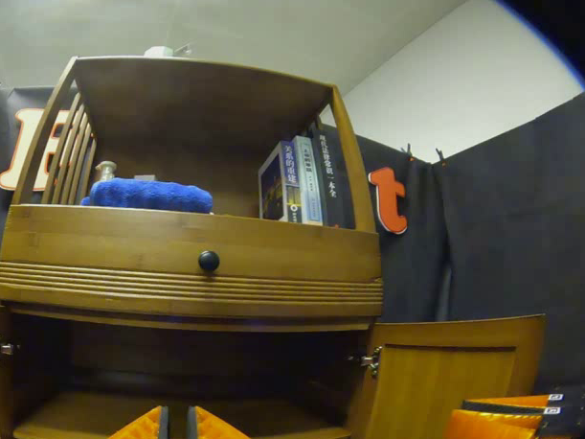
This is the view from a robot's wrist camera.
### Let me check the distance from point (177, 408) to point (303, 291). (Unit: inches) Number only.
14.3

### Give the pixel coordinates of the shoe cabinet.
(192, 300)

### Give the pixel coordinates of the blue cloth.
(148, 196)

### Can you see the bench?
nope

### In terms of distance to the camera, which is greater: point (305, 317) or point (235, 409)?
point (235, 409)

### How distant is the dark round knob located at (209, 261) from point (251, 163)? (Unit: inches) Number only.
20.8

